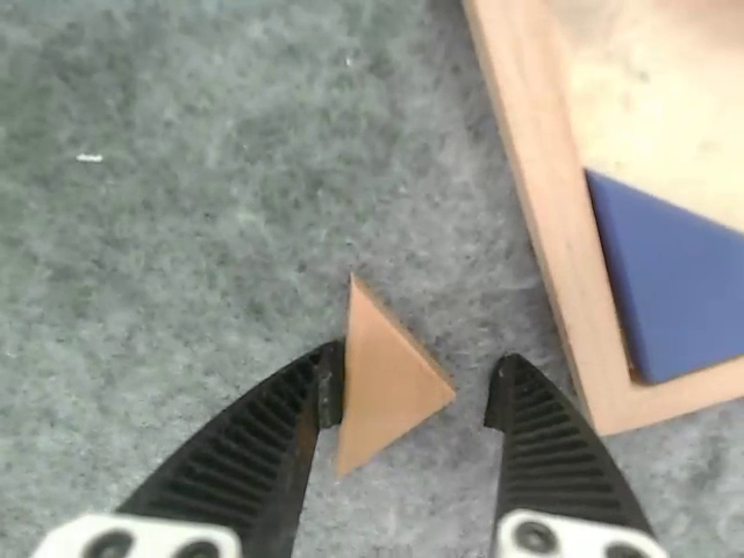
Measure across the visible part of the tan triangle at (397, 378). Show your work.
Actual size: about 2.2 cm
Endpoints: (345, 374), (448, 382)
Size in pixels = sqrt((448 - 345)^2 + (382 - 374)^2) = 103 px
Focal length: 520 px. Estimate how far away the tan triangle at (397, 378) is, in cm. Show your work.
Depth = focal length * actual size / size in pixels = 520 * 2.2 / 103 = 11.1 cm
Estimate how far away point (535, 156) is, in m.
0.090
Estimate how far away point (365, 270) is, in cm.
10.9
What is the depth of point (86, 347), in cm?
11.6
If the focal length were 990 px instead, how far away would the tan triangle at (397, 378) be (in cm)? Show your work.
Depth = focal length * actual size / size in pixels = 990 * 2.2 / 103 = 21.1 cm
